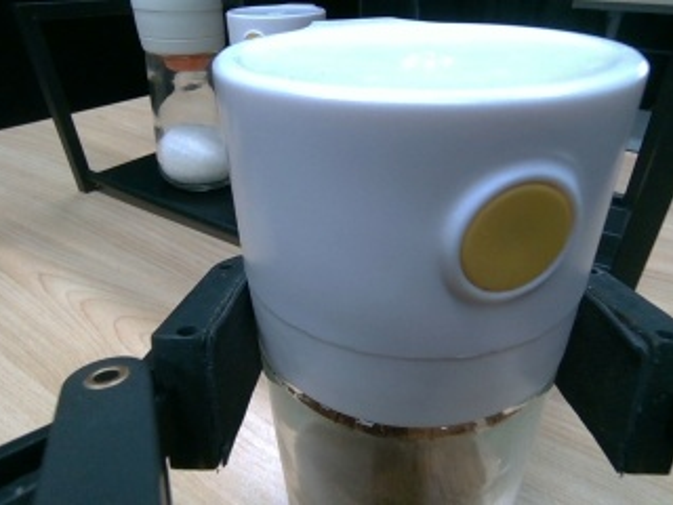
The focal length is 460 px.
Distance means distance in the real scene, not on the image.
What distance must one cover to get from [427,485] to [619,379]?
3.4 centimetres

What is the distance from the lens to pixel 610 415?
6.9cm

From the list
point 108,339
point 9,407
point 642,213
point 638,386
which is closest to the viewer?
point 638,386

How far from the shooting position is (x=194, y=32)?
302 mm

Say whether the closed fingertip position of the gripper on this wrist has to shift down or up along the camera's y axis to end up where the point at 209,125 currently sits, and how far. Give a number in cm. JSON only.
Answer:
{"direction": "up", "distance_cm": 10.0}

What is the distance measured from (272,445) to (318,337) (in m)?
0.139

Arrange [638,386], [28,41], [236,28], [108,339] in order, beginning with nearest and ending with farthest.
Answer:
[638,386]
[108,339]
[236,28]
[28,41]

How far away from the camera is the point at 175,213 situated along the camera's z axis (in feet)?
1.097

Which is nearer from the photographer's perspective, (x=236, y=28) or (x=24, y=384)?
(x=24, y=384)

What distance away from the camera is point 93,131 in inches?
20.94

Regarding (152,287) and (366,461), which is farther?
(152,287)

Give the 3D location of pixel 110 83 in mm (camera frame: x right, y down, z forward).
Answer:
(-458, -345, 952)

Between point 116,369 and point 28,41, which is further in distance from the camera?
point 28,41

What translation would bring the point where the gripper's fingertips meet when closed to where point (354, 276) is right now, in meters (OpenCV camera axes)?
(-0.013, -0.004, -0.058)

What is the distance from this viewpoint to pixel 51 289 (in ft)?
0.899

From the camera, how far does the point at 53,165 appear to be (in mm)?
441

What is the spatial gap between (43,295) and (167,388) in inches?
9.71

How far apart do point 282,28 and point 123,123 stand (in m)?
0.377

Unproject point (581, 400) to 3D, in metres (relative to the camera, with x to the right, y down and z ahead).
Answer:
(0.043, 0.026, 0.077)

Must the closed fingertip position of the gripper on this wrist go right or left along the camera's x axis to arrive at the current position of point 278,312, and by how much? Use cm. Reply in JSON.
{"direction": "left", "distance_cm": 2.4}

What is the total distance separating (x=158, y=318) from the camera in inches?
9.86

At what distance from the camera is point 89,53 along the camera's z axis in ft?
2.993

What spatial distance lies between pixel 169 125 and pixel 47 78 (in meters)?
0.092

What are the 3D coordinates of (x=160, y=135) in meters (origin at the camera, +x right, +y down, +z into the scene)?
(-0.129, -0.086, 0.345)

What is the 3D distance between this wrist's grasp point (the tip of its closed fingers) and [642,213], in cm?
10.6

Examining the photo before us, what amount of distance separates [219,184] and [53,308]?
5.82 inches

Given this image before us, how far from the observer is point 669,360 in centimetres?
6.1
